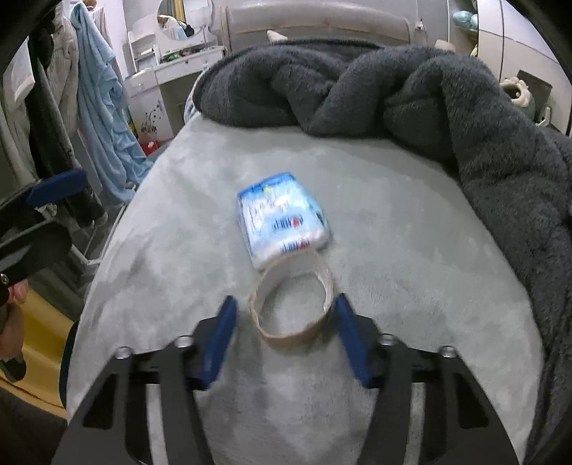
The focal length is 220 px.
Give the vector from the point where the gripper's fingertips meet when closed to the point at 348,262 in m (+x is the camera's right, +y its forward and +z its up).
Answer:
(0.041, 0.014, 0.022)

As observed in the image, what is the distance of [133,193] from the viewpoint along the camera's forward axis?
0.970 m

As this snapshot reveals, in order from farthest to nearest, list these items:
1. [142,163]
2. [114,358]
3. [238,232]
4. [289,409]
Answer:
[142,163] > [238,232] > [289,409] > [114,358]

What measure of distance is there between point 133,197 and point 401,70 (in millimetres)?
393

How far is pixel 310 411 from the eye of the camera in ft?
0.277

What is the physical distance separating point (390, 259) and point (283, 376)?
0.340ft

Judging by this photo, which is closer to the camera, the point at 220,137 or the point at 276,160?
the point at 276,160

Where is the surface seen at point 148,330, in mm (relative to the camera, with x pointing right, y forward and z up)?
(-91, 117, -59)

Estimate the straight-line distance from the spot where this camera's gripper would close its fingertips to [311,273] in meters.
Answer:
0.024

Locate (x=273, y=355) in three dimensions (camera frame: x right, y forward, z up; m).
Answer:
(-0.006, 0.107, -0.061)

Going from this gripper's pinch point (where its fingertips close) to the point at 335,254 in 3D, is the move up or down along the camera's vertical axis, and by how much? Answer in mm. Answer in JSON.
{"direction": "up", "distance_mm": 27}

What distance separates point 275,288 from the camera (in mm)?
134

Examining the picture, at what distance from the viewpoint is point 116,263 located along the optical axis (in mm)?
161

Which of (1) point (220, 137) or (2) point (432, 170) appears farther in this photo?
(1) point (220, 137)

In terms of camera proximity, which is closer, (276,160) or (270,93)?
(276,160)

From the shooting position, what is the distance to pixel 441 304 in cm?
11.4

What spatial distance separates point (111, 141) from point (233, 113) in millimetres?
921

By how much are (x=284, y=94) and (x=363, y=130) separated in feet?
0.412

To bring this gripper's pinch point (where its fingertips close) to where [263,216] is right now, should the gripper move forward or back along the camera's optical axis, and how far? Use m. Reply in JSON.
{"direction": "forward", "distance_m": 0.024}

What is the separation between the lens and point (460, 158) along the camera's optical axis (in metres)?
0.177

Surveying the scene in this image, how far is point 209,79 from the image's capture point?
33.2 centimetres

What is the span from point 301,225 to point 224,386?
109 millimetres

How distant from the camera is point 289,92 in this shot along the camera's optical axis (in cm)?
26.1

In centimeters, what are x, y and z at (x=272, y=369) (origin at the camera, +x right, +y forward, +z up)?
(-0.7, 10.1, -6.8)

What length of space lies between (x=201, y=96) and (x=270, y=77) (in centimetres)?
19.5

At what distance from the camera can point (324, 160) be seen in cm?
23.8

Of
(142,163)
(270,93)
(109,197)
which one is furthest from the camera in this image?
(142,163)
